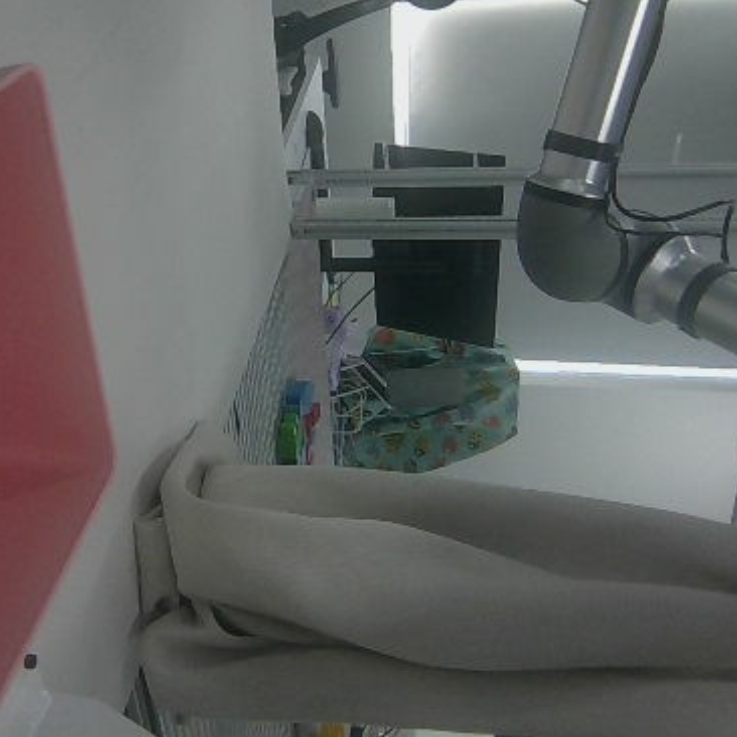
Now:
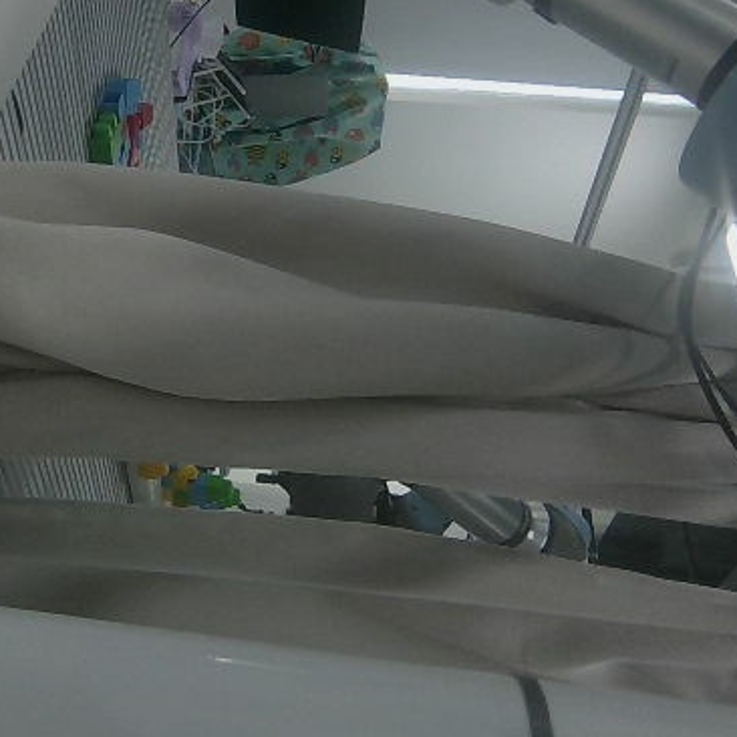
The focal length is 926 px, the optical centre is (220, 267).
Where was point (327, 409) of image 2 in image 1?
[555, 680]
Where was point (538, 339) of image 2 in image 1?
[735, 614]
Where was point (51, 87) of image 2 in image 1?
[254, 395]
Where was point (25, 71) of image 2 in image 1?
[241, 384]
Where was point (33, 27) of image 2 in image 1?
[246, 348]
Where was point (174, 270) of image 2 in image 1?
[416, 555]
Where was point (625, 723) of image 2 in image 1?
out of view
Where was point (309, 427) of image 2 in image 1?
[542, 696]
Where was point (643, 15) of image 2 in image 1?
out of view
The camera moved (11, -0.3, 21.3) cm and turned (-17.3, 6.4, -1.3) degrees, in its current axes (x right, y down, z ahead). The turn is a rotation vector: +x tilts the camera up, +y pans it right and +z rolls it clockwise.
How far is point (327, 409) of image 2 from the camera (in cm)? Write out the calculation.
Same point in image 1: (555, 680)
Lens distortion: small
Corrected for the turn = (555, 680) rotated by (17.3, -6.4, 1.3) degrees = (415, 374)
Disparity in x = 415 - 327 = 88 px
Pixels from centre = 415 - 220 = 195 px
Depth = (focal length * move right - pixels from centre * move ahead) / disparity = (926 * 11 - 195 * 21.3) / 88 = (10186 - 4153.5) / 88 = 6032.5 / 88 = 68.6 cm
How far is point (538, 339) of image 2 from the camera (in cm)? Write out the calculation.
Same point in image 1: (735, 614)
Lens distortion: small
Corrected for the turn = (735, 614) rotated by (17.3, -6.4, 1.3) degrees = (576, 319)
Disparity in x = 576 - 538 = 38 px
Pixels from centre = 576 - 220 = 356 px
Depth = (focal length * move right - pixels from centre * move ahead) / disparity = (926 * 11 - 356 * 21.3) / 38 = (10186 - 7582.8) / 38 = 2603.2 / 38 = 68.5 cm
